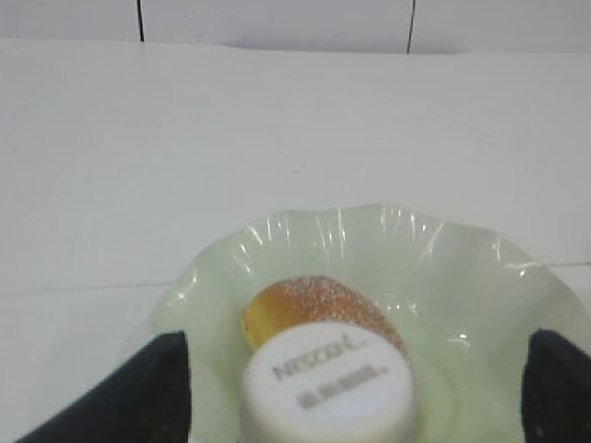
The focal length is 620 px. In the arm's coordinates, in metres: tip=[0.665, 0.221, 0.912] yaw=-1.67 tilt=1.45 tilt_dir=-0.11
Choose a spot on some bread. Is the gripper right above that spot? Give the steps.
Bread: pixel (314, 310)
Where the gripper would land: (357, 376)
Error right in the picture: about -0.008 m
Error up in the picture: about 0.142 m
Picture right, in the arm's axes = (cos(yaw), sin(yaw)) = (cos(-1.67), sin(-1.67)) = (-0.099, -0.995)
Picture up, in the arm's axes = (-sin(yaw), cos(yaw)) = (0.995, -0.099)
Move = error right * picture right + error up * picture up = -0.008 * (-0.099, -0.995) + 0.142 * (0.995, -0.099) = (0.142, -0.006) m
Goal = tip + move = (0.665, 0.221) + (0.142, -0.006) = (0.807, 0.215) m
Distance to move = sqrt(0.142^2 + (-0.006)^2) = 0.142 m
Lined up (within 0.02 m)? 0.142 >= 0.02, so no
